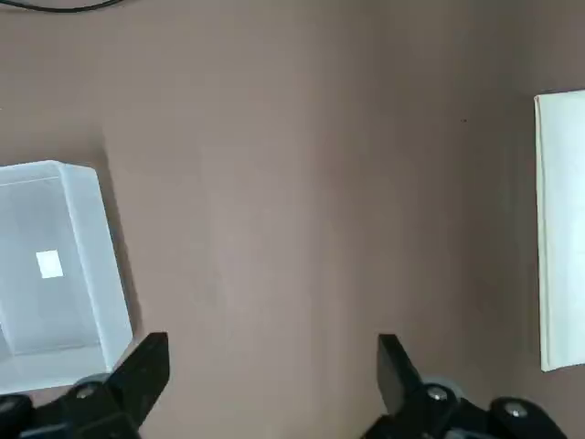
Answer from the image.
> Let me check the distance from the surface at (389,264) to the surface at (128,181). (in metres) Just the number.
0.449
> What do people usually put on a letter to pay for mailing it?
A postage stamp
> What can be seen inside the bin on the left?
A small white square
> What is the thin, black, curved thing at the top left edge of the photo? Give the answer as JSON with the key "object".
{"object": "cable"}
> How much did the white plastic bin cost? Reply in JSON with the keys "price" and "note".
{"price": null, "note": "The photo doesn't show what the bin cost, so I can't tell."}
